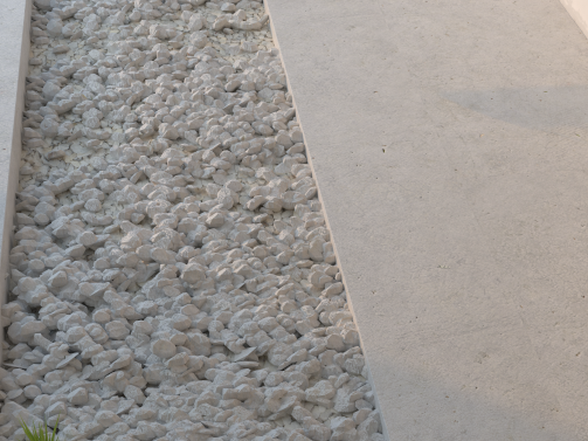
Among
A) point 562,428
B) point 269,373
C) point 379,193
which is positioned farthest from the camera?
point 379,193

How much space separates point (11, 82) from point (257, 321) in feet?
4.11

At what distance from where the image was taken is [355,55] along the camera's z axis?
11.6ft

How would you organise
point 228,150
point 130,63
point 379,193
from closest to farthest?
point 379,193 → point 228,150 → point 130,63

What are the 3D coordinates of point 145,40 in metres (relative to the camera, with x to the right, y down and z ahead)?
(-0.50, -0.60, 3.65)

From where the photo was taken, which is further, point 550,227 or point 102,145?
point 102,145

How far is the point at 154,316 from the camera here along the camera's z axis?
8.28ft

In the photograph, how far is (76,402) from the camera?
2.27 metres

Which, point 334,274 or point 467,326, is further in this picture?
point 334,274

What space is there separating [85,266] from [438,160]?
1066 millimetres

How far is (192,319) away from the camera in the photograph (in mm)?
2501

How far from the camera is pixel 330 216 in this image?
281cm

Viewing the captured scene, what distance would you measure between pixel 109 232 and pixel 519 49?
5.30 feet

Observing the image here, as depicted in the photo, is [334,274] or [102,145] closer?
[334,274]

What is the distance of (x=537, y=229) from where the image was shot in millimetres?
2772

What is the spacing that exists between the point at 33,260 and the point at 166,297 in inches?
13.8

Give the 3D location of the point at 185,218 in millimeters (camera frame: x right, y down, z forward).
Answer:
(-293, -3, 2831)

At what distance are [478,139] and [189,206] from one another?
902mm

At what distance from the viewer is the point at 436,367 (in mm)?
2334

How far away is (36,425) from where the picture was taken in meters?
2.21

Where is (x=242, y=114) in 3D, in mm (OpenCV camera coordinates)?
(-157, -324, 3275)

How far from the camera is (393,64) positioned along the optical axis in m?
3.50

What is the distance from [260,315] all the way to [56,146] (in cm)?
102
